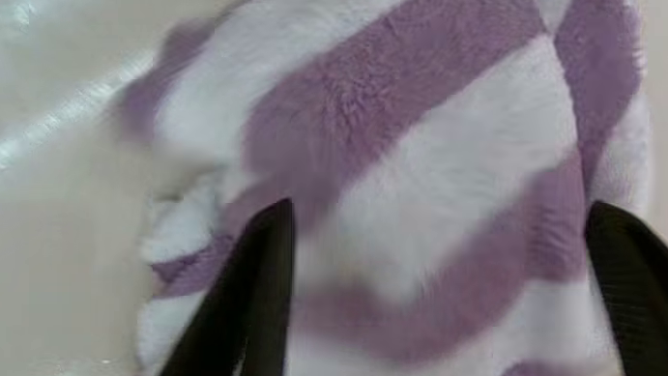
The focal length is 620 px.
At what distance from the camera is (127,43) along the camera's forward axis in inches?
8.15

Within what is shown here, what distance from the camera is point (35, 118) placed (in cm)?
20.7

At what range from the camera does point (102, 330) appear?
221mm

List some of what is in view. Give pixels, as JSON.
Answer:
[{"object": "purple-and-white striped towel", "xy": [420, 185]}]

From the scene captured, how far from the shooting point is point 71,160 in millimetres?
211

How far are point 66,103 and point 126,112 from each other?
1.8cm

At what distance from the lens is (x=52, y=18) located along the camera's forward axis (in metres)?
0.20

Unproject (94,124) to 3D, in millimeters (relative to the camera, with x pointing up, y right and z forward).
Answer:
(20, -75, 210)

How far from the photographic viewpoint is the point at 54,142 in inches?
8.24

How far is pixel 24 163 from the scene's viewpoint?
0.687 ft

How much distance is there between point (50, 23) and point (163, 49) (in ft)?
0.11

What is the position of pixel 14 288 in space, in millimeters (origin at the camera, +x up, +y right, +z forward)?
(-34, -105, 215)

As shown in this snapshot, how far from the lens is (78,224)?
8.44 inches
